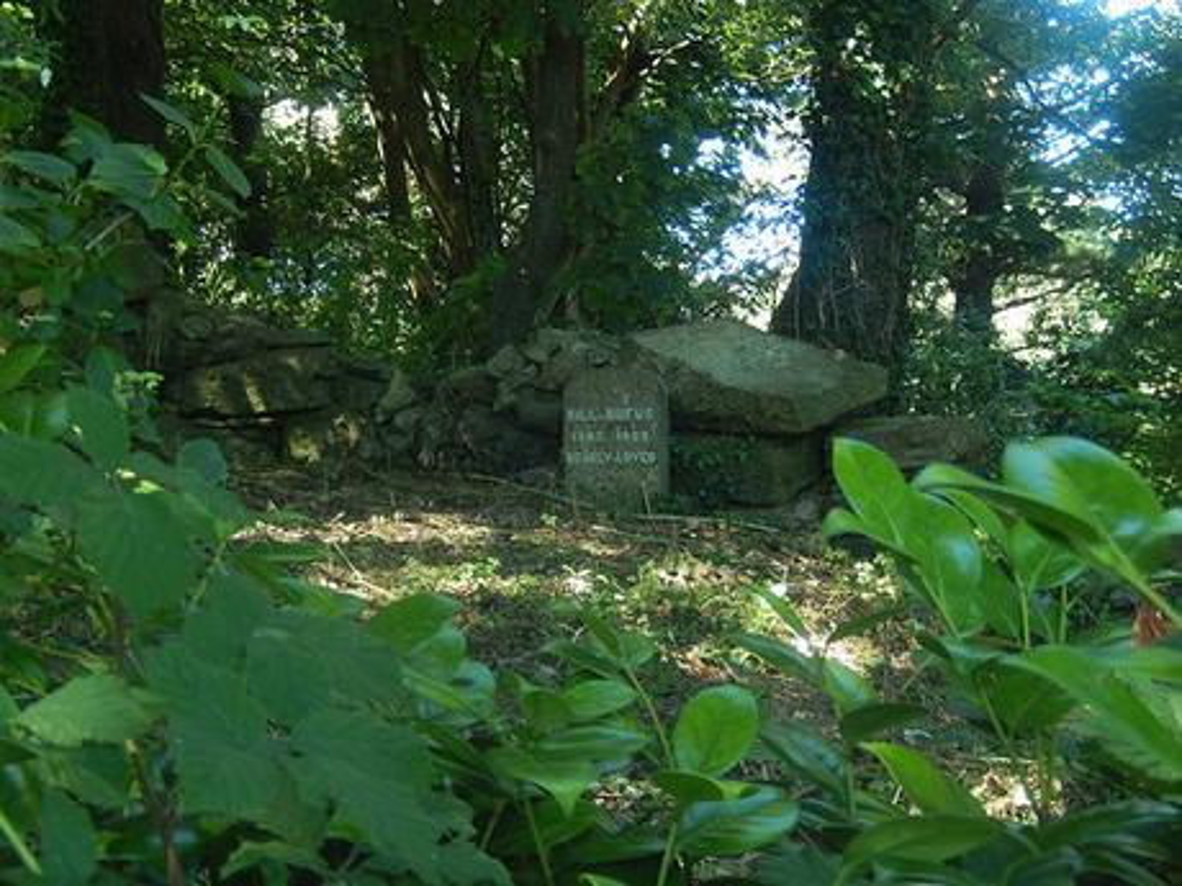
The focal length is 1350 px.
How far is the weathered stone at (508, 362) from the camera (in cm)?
733.4
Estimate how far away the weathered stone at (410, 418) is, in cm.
745.7
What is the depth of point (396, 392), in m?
7.527
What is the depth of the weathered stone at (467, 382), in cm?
743.0
